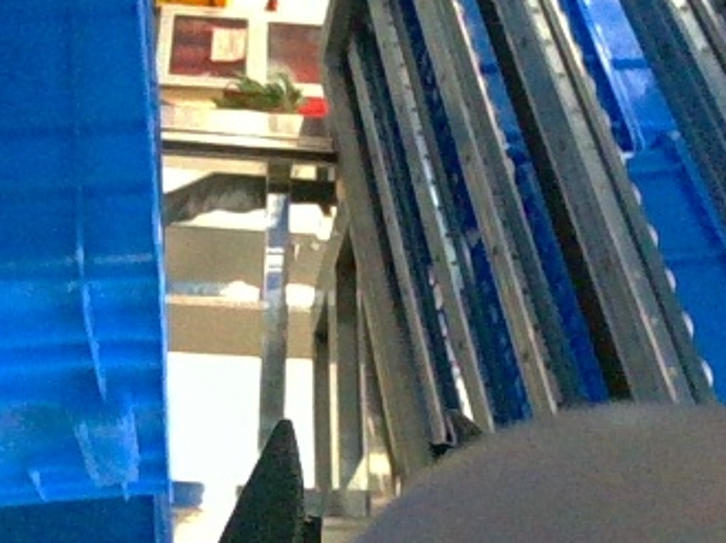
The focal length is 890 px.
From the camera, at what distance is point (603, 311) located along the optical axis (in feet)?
2.34

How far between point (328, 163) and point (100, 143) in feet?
3.07

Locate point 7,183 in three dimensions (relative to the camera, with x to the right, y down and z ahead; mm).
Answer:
(-131, -33, 312)

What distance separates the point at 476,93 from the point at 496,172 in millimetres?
97

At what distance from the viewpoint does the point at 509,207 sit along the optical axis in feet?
2.92

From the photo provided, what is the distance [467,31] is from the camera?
3.166 ft

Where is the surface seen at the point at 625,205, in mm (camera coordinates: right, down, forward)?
(203, -52, 703)

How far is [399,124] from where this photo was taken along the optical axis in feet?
3.62

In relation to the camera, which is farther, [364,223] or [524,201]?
[364,223]

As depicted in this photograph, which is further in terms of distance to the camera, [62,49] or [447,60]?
[447,60]

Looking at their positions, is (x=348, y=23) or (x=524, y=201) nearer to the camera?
(x=524, y=201)

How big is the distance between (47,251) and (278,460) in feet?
0.75

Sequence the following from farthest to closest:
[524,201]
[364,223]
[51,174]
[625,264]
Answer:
[364,223]
[524,201]
[625,264]
[51,174]

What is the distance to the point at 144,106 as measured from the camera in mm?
347

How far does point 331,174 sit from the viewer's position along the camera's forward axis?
127.4cm

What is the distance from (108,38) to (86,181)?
78 millimetres

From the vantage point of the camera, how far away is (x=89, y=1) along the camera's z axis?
374 mm

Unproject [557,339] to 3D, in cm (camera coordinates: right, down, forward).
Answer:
(17.3, 6.0, 81.2)

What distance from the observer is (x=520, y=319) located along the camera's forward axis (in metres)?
0.85

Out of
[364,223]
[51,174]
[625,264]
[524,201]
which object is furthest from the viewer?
[364,223]

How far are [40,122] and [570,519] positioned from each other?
30.3 cm

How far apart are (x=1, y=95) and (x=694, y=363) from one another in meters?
0.51

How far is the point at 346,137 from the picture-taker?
1.24 metres
